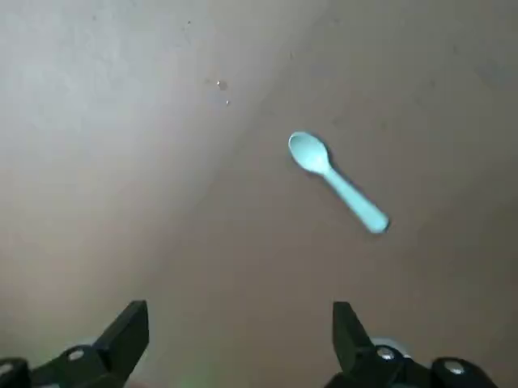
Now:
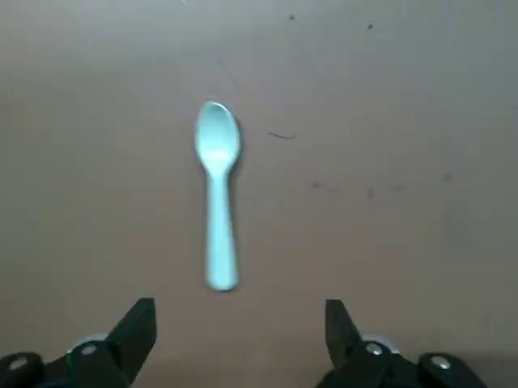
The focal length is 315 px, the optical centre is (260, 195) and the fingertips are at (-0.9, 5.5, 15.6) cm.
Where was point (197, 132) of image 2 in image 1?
[297, 158]
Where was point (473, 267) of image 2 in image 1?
out of view
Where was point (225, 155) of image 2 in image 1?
[322, 157]
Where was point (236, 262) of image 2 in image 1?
[378, 210]
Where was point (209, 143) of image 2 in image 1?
[308, 158]
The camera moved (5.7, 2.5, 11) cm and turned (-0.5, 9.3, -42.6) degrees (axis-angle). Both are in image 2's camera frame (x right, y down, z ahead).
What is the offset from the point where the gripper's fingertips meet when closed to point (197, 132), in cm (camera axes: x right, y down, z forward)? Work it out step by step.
In image 1: (297, 158)
Lens distortion: small
Without the rotation = (297, 158) rotated by (0.5, -9.3, 42.6) degrees = (266, 172)
Parallax in x = 266 - 197 = 69 px
Pixels from centre = 266 - 260 = 6 px
Depth = (focal length * move right - pixels from centre * move ahead) / parallax = (315 * 5.7 - 6 * 11) / 69 = (1795.5 - 66) / 69 = 1729.5 / 69 = 25.1 cm
Right of the camera = (x - centre x) * depth / focal length = (197 - 260) * 25.1 / 315 = -5.0 cm
Down from the camera = (y - centre y) * depth / focal length = (132 - 195) * 25.1 / 315 = -5.0 cm
From the fingertips = (right, down, depth) - fingertips = (-5.0, -5.0, 25.1) - (-0.9, 5.5, 15.6) = (-4.1, -10.5, 9.5) cm
Between the fingers? no
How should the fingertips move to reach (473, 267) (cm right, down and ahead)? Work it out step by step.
In image 1: out of view, so can't triangulate
Depth by eye ~ 23.8 cm
Right of the camera ~ 16.4 cm
Down from the camera ~ 5.5 cm
From the fingertips = (right, down, depth) - fingertips = (16.4, 5.5, 23.8) - (-0.9, 5.5, 15.6) = (17.3, 0.0, 8.2) cm
Between the fingers? no
